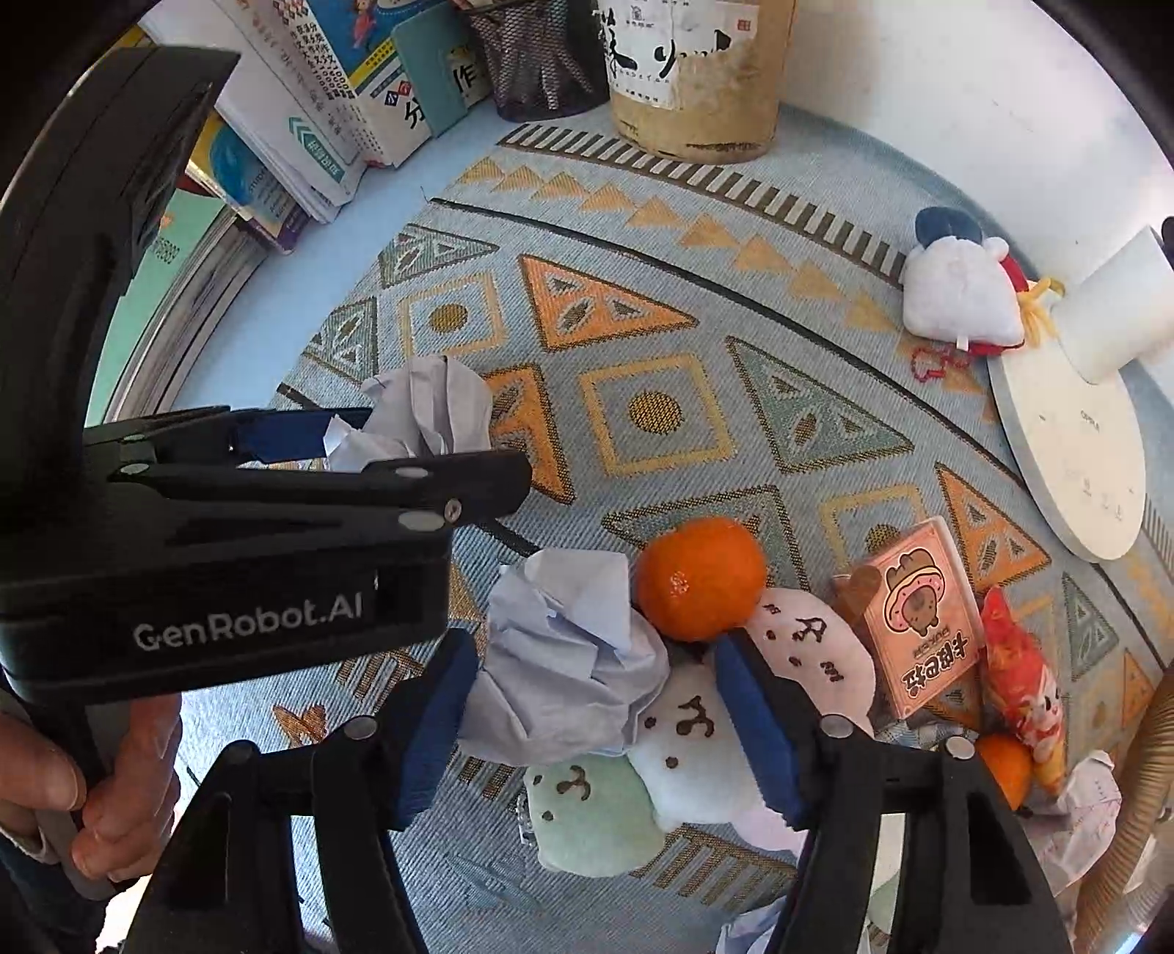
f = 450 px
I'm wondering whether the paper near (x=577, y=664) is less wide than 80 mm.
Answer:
Yes.
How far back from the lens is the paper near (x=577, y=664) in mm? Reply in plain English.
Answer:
The distance from the camera to the paper near (x=577, y=664) comes out to 103 mm.
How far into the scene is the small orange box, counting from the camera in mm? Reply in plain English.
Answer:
The depth of the small orange box is 116 mm.
